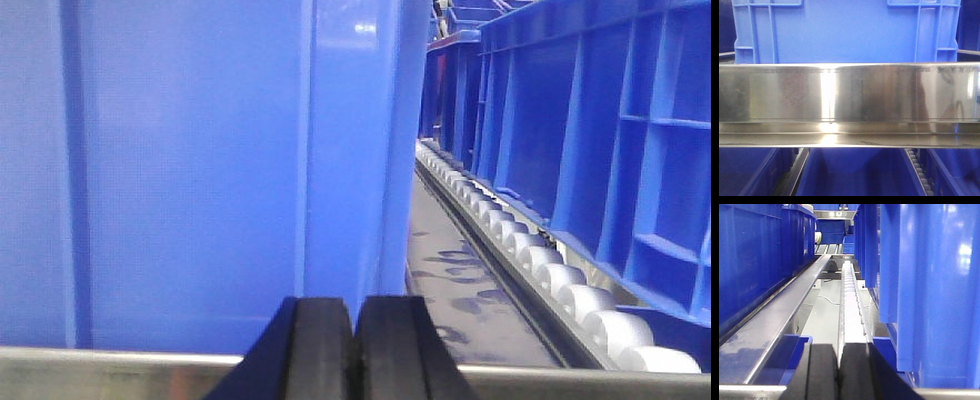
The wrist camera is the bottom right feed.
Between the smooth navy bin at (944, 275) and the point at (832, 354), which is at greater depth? The smooth navy bin at (944, 275)
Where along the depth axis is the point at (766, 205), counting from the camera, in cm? About 42 centimetres
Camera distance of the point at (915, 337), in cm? About 20 centimetres
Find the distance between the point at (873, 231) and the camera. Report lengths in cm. About 42 centimetres
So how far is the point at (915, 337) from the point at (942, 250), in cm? About 7 centimetres
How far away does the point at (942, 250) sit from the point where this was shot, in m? About 0.16 metres
